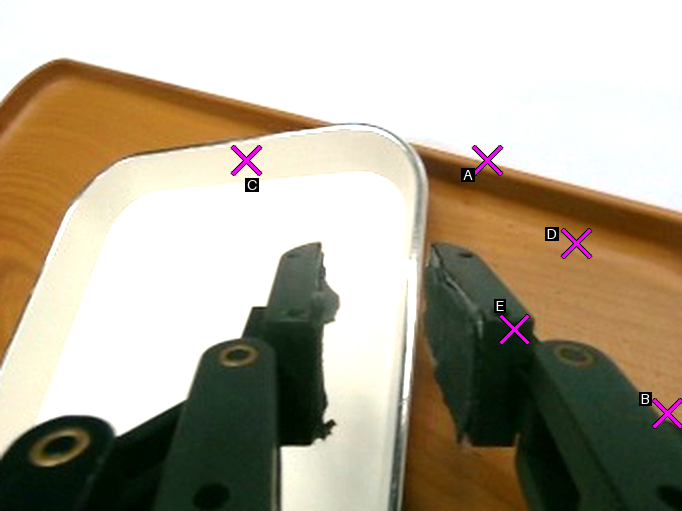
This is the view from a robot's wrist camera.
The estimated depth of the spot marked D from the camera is 12.9 cm.
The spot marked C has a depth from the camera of 18.4 cm.
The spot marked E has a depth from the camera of 7.2 cm.
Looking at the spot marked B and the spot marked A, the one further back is the spot marked A.
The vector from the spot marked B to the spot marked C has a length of 15.6 cm.
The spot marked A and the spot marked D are 4.2 cm apart.
